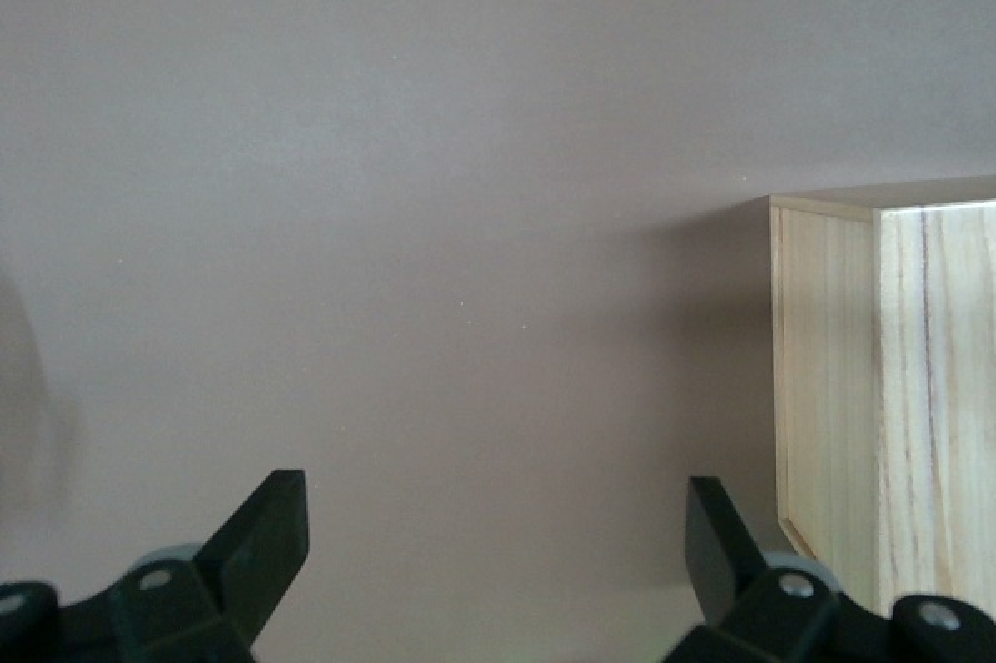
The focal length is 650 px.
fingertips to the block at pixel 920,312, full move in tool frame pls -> 10.5 in right, 0.4 in up, 10.6 in forward
